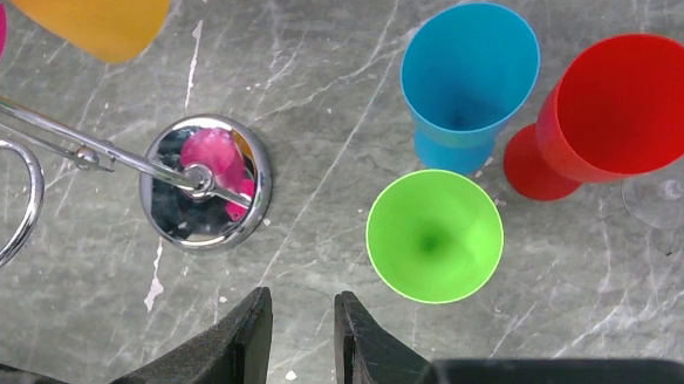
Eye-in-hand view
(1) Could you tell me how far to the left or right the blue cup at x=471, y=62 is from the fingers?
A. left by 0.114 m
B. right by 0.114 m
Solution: B
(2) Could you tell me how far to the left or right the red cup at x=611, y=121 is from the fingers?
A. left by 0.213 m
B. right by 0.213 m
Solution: B
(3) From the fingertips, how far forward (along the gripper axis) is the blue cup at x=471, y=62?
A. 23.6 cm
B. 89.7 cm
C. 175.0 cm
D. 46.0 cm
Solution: A
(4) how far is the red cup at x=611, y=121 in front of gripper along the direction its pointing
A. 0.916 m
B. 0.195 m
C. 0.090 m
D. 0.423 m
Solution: B
